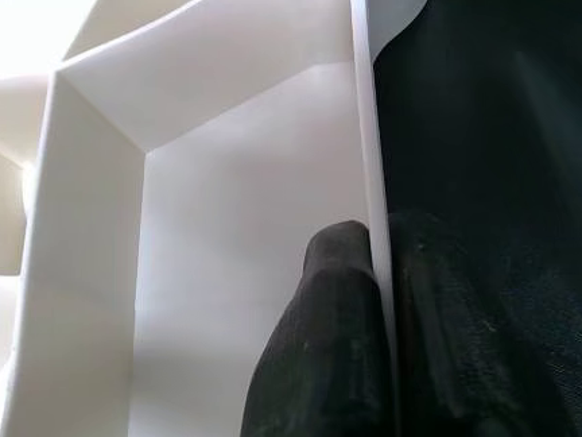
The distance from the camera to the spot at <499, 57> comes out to 0.15 metres.
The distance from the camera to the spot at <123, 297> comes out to 0.14 metres.
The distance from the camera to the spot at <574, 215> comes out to 0.13 metres.
